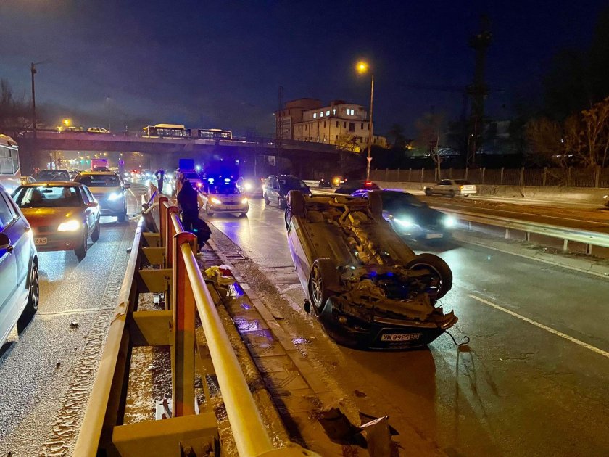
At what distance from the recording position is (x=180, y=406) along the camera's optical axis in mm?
2871

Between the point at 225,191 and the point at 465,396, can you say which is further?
the point at 225,191

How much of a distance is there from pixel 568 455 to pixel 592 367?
1963mm

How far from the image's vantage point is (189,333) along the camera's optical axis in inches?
117

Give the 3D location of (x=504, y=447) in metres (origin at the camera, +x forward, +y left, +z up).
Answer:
(3.73, -1.68, -1.84)

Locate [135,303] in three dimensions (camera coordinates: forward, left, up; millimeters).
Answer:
(4582, 1744, -777)

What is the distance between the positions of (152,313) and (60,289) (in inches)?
198

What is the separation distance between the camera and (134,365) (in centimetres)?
486

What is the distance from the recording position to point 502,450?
12.1 ft

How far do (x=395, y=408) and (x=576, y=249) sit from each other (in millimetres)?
10943

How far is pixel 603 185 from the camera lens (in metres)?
32.4

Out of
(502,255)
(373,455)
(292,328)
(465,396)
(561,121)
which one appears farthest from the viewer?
(561,121)

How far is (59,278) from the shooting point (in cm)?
848

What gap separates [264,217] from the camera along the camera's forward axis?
19.5m

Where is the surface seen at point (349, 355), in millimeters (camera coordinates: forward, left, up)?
(5543, -567, -1584)

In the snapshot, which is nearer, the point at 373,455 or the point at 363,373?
the point at 373,455

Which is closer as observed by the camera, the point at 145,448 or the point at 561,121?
the point at 145,448

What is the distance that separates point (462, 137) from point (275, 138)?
93.2 ft

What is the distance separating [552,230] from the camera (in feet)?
37.3

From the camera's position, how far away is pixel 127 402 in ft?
13.5

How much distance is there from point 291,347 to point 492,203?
24433 millimetres

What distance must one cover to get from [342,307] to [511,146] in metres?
62.2

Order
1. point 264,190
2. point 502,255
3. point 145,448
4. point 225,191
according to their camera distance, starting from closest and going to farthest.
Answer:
point 145,448
point 502,255
point 225,191
point 264,190
